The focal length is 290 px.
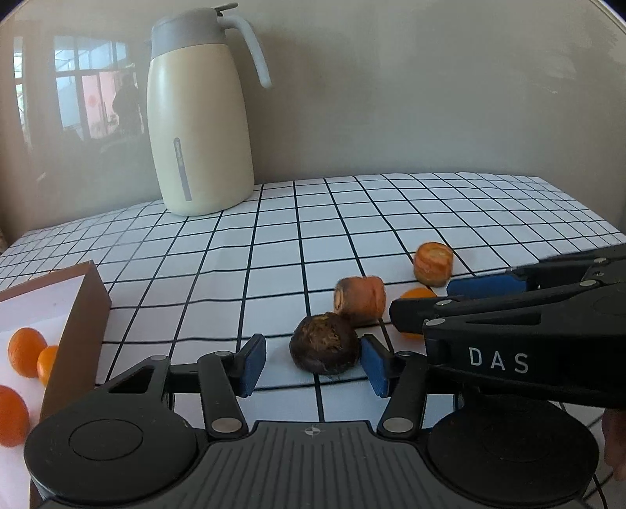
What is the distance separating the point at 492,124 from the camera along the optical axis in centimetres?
41.2

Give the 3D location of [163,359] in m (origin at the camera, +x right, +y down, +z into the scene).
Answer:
(-0.053, 0.032, 0.091)

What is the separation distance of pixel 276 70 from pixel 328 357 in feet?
1.306

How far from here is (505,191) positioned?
1.260ft

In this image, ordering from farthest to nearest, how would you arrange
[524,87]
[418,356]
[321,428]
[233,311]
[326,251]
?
[524,87], [326,251], [233,311], [418,356], [321,428]

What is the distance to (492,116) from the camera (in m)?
0.403

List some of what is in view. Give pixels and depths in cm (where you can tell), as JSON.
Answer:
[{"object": "orange", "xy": [418, 294]}, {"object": "brown cardboard box", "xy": [84, 313], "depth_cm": 15.9}, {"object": "cream thermos jug", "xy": [198, 114], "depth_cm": 28.1}, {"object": "dark brown round fruit", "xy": [324, 343], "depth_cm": 14.4}]

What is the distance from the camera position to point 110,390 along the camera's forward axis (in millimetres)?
66

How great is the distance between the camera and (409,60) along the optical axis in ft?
1.149

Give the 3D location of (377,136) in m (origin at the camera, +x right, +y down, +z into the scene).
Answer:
(0.102, -0.212, 0.420)

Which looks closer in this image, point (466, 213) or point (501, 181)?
point (466, 213)

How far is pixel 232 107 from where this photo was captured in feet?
1.003

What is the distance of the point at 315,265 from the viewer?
0.810ft

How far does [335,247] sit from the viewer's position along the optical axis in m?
0.269

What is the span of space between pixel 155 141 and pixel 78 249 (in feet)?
0.601

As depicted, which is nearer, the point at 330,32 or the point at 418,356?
the point at 418,356

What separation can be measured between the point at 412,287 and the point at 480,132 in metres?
0.401

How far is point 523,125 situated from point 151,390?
653 millimetres
